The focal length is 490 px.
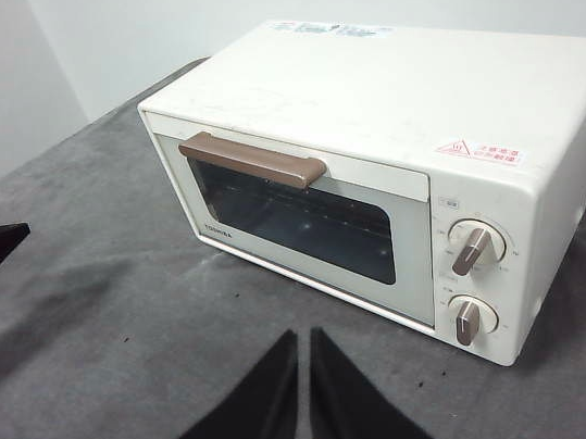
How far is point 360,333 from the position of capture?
46.1 centimetres

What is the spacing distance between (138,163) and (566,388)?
0.655 m

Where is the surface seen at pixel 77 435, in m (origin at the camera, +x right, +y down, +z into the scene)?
(-0.192, 0.193, 0.440)

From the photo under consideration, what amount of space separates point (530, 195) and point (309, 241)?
0.231 meters

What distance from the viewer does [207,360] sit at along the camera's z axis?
1.555ft

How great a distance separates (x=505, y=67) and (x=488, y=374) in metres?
0.247

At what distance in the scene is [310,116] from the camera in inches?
14.98

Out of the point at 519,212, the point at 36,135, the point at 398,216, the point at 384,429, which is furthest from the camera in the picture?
the point at 36,135

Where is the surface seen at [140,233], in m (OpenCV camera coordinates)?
(-0.200, 0.018, 0.649)

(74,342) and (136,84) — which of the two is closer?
(74,342)

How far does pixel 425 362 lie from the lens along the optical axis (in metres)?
0.424

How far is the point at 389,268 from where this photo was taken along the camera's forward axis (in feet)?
1.321

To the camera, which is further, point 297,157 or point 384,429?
point 297,157

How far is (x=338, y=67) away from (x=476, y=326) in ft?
0.807

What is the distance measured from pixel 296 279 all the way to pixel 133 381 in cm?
18.5

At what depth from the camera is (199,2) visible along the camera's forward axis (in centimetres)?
95.8

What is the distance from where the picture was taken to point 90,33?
121.1 centimetres

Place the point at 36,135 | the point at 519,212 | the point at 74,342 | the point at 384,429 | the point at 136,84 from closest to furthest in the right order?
1. the point at 384,429
2. the point at 519,212
3. the point at 74,342
4. the point at 136,84
5. the point at 36,135

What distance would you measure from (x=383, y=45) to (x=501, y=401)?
1.062ft

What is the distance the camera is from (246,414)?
3.18 inches

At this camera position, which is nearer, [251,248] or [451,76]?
[451,76]

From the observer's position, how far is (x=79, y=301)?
0.571 meters

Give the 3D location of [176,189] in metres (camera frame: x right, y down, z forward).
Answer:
(-0.126, -0.032, 0.534)
